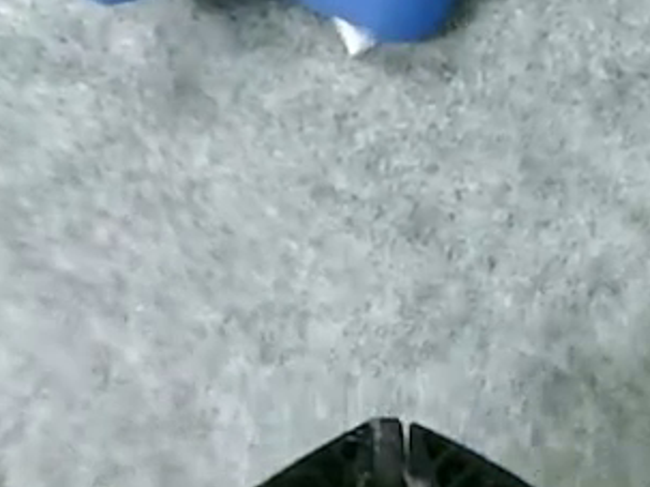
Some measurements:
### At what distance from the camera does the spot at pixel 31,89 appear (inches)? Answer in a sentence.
The distance from the camera to the spot at pixel 31,89 is 7.0 inches.

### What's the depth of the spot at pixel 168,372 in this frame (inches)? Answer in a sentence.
The depth of the spot at pixel 168,372 is 6.7 inches.

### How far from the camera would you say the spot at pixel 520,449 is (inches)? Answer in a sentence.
Relative to the camera, the spot at pixel 520,449 sits at a depth of 6.4 inches.

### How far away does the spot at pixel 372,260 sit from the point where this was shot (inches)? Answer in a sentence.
In camera coordinates, the spot at pixel 372,260 has a depth of 6.6 inches.

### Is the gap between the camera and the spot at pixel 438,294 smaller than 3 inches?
No.

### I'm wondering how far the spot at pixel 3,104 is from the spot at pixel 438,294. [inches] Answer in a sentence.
Between the spot at pixel 438,294 and the spot at pixel 3,104, the distance is 3.3 inches.

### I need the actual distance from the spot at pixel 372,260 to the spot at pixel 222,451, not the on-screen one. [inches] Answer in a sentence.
The spot at pixel 372,260 and the spot at pixel 222,451 sit about 1.6 inches from each other.

